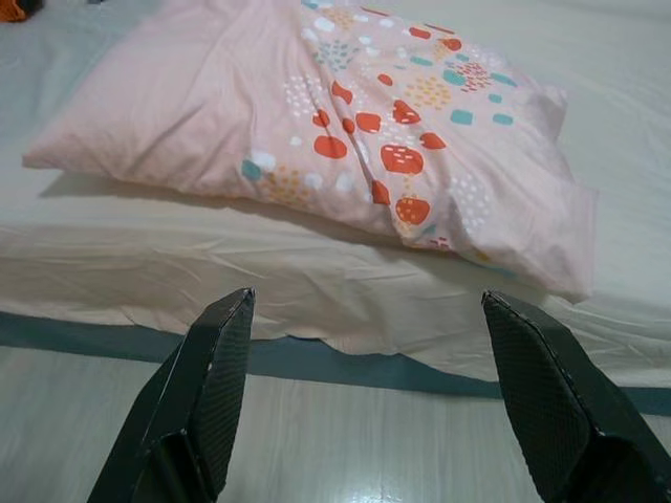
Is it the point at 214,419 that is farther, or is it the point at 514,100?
the point at 514,100

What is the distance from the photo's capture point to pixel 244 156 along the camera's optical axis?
18.52 inches

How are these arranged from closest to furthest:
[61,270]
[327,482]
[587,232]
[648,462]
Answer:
[648,462] < [587,232] < [61,270] < [327,482]

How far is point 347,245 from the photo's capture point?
20.07 inches

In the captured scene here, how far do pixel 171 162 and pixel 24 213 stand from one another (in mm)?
229

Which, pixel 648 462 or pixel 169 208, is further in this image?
pixel 169 208

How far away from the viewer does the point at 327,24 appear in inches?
21.77

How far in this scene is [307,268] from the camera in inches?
20.48

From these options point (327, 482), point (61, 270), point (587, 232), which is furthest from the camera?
point (327, 482)

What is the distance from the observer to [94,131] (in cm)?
48.0

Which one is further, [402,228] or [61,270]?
[61,270]

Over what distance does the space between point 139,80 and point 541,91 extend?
0.53m

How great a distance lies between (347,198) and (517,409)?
37.4cm

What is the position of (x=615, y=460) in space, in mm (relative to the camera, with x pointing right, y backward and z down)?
(43, -66, 33)

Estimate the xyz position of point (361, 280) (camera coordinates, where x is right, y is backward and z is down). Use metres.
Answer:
(0.034, -0.525, 0.041)

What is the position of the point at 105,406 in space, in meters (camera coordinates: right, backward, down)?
(-0.434, -0.815, 0.304)

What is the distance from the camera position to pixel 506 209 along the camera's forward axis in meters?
0.44

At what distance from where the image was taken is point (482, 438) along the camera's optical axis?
2.613ft

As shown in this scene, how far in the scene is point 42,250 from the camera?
548 millimetres

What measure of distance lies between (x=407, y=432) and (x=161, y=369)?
803mm

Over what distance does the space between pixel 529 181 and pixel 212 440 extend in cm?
45.2

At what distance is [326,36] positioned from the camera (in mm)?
541

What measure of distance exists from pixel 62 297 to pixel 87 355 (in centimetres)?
29.0
